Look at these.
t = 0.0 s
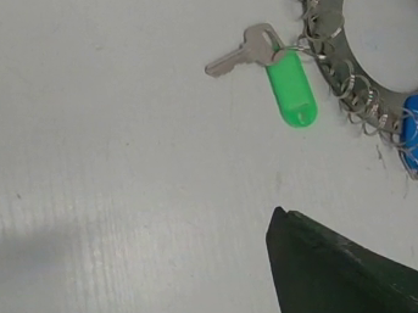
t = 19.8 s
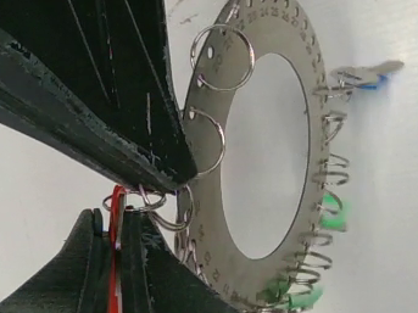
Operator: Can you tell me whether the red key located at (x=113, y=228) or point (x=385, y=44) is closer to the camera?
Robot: the red key located at (x=113, y=228)
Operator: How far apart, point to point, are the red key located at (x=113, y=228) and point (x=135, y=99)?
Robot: around 4.3 centimeters
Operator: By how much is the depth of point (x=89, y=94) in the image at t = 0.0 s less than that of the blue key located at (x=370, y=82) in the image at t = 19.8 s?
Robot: 9.9 centimeters
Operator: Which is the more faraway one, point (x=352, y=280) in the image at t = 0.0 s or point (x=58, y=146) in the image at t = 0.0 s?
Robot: point (x=58, y=146) in the image at t = 0.0 s
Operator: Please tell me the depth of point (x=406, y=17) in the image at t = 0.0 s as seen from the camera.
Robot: around 36.3 centimeters
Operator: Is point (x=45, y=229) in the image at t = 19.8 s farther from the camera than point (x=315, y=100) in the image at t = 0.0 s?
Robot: yep
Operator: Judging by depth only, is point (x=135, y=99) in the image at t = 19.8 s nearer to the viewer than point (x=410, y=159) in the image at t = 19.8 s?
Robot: yep
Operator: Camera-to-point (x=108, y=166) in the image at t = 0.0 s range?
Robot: around 24.8 centimeters
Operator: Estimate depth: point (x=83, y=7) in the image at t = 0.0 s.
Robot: around 25.4 centimeters
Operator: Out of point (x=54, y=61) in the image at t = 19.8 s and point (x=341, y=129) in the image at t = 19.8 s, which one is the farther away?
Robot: point (x=341, y=129) in the image at t = 19.8 s
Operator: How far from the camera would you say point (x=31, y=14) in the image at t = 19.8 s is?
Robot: around 12.5 centimeters
